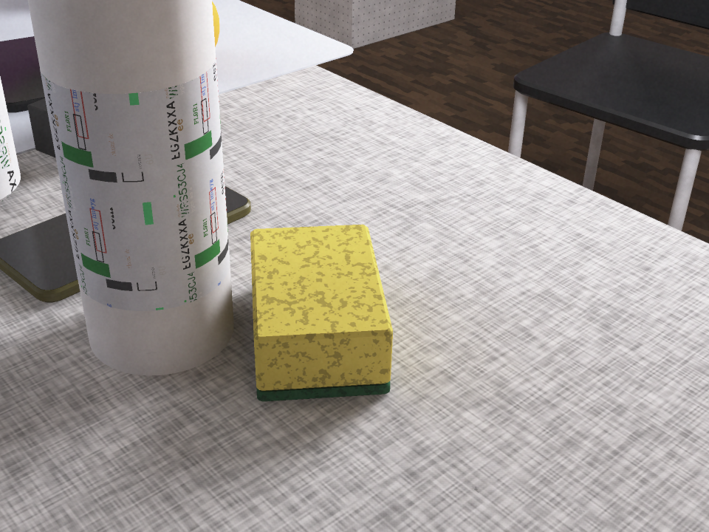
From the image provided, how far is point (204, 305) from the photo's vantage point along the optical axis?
44.9cm

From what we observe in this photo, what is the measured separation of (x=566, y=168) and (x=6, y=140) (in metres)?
2.144

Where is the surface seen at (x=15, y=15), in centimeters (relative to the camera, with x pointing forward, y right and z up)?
(90.4, -33.5, 24.7)

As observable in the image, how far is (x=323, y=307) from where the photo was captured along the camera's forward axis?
442mm

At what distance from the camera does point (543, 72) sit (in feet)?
6.302

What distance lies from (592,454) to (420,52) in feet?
9.866

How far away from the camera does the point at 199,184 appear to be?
0.415m

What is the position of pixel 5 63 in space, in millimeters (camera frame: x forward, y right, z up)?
(775, -296, 171)

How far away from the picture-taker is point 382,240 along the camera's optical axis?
56.8 cm

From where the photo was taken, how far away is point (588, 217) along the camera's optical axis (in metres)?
0.596

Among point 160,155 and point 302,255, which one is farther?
point 302,255

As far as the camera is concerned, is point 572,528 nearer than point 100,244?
Yes

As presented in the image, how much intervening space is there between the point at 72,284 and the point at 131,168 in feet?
0.463

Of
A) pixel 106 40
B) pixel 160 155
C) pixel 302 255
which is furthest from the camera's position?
pixel 302 255

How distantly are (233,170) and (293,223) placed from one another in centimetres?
8.5

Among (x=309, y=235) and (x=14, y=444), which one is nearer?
(x=14, y=444)

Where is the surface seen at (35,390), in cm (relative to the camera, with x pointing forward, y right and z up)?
(44.6, -15.6, -6.1)

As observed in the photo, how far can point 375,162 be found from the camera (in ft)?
2.155

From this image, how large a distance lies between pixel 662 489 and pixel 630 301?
14.3 centimetres

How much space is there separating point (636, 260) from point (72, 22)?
0.354 metres

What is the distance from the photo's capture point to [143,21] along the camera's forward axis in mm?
362

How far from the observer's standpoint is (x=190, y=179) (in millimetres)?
409

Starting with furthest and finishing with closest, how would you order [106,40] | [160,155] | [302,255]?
[302,255] > [160,155] > [106,40]
